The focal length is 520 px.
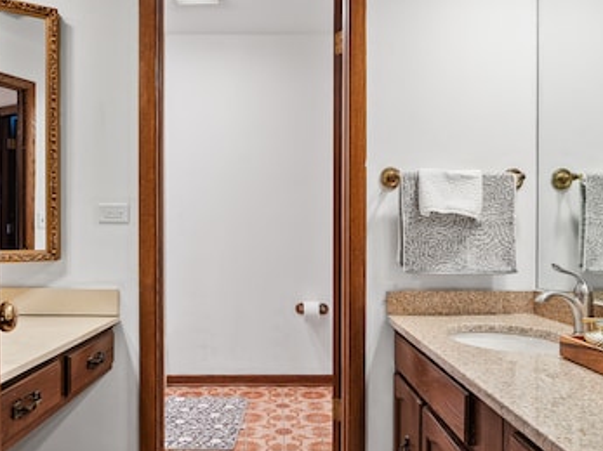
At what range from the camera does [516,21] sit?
78.4 inches

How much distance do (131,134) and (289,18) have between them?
1.70 metres

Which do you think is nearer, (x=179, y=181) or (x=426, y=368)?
(x=426, y=368)

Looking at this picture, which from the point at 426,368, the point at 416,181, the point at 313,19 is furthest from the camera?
the point at 313,19

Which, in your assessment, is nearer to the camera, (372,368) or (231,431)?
(372,368)

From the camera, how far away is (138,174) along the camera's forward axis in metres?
1.92

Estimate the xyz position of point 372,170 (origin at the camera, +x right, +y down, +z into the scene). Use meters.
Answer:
(0.26, -0.20, 1.96)

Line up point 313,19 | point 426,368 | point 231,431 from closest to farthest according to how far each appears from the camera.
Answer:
1. point 426,368
2. point 231,431
3. point 313,19

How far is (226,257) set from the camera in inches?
138

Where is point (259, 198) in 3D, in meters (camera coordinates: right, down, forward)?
(-0.29, -0.18, 3.51)

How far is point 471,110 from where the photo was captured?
1.98 m

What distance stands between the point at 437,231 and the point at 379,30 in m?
0.78

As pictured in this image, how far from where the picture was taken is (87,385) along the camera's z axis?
174cm

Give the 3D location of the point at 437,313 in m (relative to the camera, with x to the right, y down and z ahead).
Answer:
(0.51, 0.33, 1.94)

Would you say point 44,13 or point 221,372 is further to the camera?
point 221,372

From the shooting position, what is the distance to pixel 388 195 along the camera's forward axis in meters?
1.96

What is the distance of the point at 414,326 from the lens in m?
1.74

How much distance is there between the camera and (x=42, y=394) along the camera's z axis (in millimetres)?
1404

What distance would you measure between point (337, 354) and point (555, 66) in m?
1.36

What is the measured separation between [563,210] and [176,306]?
2481 millimetres

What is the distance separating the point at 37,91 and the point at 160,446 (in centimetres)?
144

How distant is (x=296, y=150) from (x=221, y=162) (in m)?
0.51

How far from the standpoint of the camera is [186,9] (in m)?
3.11
